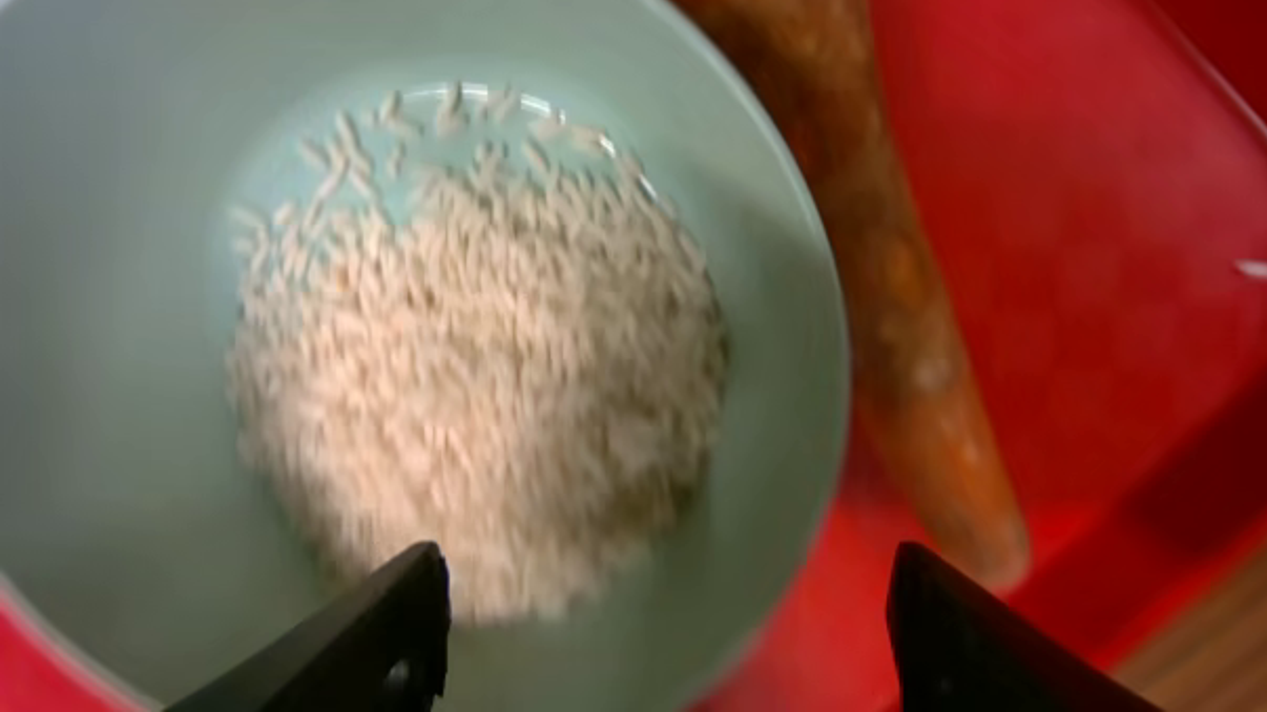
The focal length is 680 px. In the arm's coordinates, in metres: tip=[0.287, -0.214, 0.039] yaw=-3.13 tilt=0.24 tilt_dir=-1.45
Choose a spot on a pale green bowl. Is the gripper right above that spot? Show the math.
Pale green bowl: pixel (127, 206)
Spot straight below the gripper: (670, 500)
Gap right in the image: about -0.082 m
Gap up in the image: about 0.050 m
Image right, in the arm's axes = (cos(yaw), sin(yaw)) = (cos(-3.13), sin(-3.13)) = (-1.000, -0.012)
Image up, in the arm's axes = (-sin(yaw), cos(yaw)) = (0.012, -1.000)
Move = gap right * image right + gap up * image up = -0.082 * (-1.000, -0.012) + 0.050 * (0.012, -1.000) = (0.083, -0.049) m
New position = tip + move = (0.287, -0.214) + (0.083, -0.049) = (0.370, -0.263) m
Length of the move = sqrt(0.083^2 + (-0.049)^2) = 0.096 m
Lined up (within 0.02 m)? 0.096 >= 0.02, so no
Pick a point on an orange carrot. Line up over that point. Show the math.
Orange carrot: pixel (904, 316)
Spot straight below the gripper: (670, 500)
Gap right in the image: about 0.035 m
Gap up in the image: about 0.035 m
Image right, in the arm's axes = (cos(yaw), sin(yaw)) = (cos(-3.13), sin(-3.13)) = (-1.000, -0.012)
Image up, in the arm's axes = (-sin(yaw), cos(yaw)) = (0.012, -1.000)
Move = gap right * image right + gap up * image up = 0.035 * (-1.000, -0.012) + 0.035 * (0.012, -1.000) = (-0.035, -0.035) m
New position = tip + move = (0.287, -0.214) + (-0.035, -0.035) = (0.252, -0.249) m
Length of the move = sqrt((-0.035)^2 + (-0.035)^2) = 0.049 m
Already lined up (within 0.02 m)? 0.049 >= 0.02, so no
